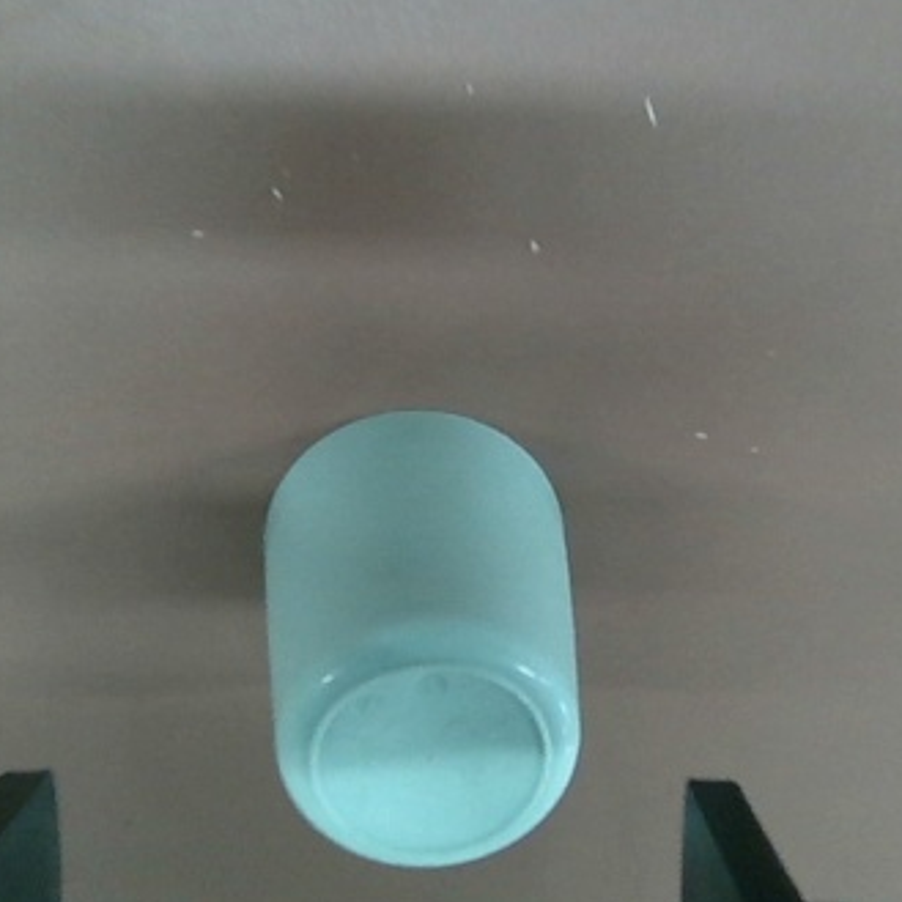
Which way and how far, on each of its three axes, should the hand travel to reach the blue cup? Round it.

0 inches to the right; 1 inch up; 1 inch forward

